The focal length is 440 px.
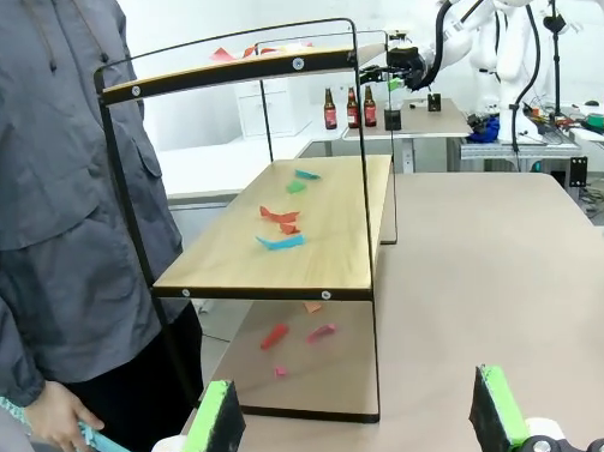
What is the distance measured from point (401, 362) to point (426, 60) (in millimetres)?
777

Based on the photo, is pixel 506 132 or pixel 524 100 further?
pixel 524 100

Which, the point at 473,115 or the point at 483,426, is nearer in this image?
the point at 483,426

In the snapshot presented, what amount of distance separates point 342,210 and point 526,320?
280 mm

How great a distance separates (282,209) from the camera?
51.1 centimetres

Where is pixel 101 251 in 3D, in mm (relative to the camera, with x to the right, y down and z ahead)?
(-262, 30, 530)

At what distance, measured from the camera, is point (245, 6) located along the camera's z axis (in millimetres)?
2763

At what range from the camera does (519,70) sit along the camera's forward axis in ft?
6.485

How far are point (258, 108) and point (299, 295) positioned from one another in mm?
1915

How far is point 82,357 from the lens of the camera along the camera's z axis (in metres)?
0.529

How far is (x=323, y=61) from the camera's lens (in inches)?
10.70

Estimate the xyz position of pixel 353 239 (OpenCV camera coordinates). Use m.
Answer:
(0.050, 0.013, 0.419)

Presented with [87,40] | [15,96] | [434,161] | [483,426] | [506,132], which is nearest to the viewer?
[483,426]

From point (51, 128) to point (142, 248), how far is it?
23.2cm

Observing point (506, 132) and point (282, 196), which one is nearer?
point (282, 196)

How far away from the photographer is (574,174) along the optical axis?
185.6cm

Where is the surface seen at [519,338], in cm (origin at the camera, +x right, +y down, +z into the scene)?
(26.3, 13.5, 47.2)

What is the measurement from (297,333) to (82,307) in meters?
0.288

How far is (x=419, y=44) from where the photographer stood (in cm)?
98.0

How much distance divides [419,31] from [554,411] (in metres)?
0.917

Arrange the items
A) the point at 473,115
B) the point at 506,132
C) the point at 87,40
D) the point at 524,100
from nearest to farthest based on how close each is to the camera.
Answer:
the point at 87,40
the point at 506,132
the point at 473,115
the point at 524,100

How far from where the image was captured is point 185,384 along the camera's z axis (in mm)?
426

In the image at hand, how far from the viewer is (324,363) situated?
491mm
